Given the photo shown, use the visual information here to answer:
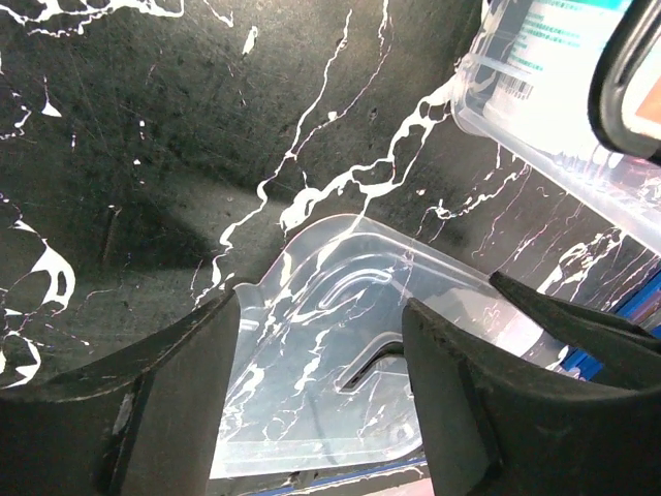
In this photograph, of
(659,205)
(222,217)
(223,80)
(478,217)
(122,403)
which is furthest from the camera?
(478,217)

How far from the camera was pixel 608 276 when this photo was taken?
1.079 ft

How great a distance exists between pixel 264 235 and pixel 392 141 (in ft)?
0.202

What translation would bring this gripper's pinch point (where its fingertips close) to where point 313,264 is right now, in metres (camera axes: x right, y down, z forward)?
(-0.002, -0.013, 0.032)

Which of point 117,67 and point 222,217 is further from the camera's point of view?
point 222,217

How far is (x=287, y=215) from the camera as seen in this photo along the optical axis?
15.9 centimetres

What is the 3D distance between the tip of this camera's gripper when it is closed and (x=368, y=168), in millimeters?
56

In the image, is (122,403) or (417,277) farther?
(417,277)

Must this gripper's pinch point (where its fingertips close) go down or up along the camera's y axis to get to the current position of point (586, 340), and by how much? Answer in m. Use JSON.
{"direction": "down", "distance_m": 0.021}

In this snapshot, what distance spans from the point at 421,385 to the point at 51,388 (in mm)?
91

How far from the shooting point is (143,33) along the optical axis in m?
0.103

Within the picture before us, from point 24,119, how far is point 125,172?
0.028m

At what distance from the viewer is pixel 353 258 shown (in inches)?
7.47

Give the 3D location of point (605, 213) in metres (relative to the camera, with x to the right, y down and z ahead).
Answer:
(0.074, -0.010, 0.104)

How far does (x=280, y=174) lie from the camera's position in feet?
0.477

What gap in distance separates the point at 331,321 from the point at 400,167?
0.294ft

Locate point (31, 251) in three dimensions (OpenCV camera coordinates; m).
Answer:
(-0.092, 0.000, 0.127)

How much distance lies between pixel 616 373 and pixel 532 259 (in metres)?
0.104

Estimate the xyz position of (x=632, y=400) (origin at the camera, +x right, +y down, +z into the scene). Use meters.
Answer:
(0.032, 0.015, 0.041)

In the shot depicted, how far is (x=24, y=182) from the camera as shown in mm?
113

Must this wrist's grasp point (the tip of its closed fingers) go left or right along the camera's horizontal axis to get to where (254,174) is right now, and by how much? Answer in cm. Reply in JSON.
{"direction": "left", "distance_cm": 2.2}

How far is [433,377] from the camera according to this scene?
10.5 centimetres

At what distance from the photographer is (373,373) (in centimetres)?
27.0

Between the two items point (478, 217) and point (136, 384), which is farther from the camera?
point (478, 217)

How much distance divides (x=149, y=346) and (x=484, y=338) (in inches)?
10.61

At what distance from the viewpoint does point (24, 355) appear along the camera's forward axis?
0.493 ft

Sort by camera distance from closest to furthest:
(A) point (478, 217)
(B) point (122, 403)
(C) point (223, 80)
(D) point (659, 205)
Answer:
(B) point (122, 403)
(D) point (659, 205)
(C) point (223, 80)
(A) point (478, 217)
